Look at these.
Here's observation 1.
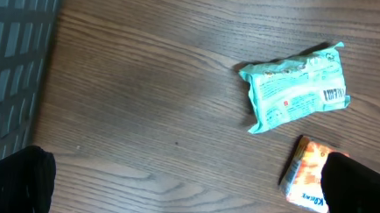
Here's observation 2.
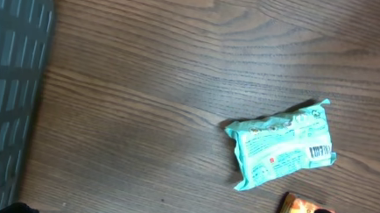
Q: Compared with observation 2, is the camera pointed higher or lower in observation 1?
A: Lower
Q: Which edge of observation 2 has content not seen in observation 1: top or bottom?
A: Top
